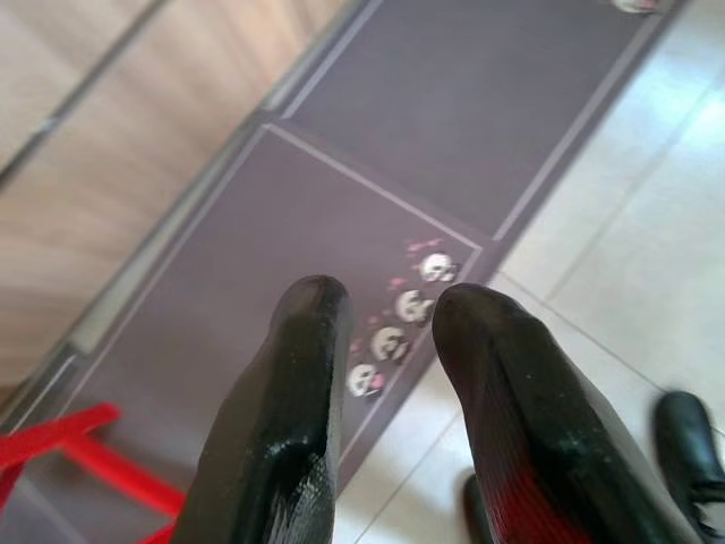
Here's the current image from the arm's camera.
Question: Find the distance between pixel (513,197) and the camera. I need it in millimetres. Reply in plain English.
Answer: Pixel (513,197) sits 696 mm from the camera.

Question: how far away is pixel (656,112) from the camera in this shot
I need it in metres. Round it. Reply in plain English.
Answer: The depth of pixel (656,112) is 0.69 m.

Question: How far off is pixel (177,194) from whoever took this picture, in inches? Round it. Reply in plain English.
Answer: From the viewpoint of this photo, pixel (177,194) is 29 in away.

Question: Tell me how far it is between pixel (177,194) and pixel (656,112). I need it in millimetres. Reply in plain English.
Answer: Pixel (177,194) and pixel (656,112) are 762 mm apart.

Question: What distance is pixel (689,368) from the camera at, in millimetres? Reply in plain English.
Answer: Measured from the camera, pixel (689,368) is 621 mm away.

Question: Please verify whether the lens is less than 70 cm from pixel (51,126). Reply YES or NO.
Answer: YES

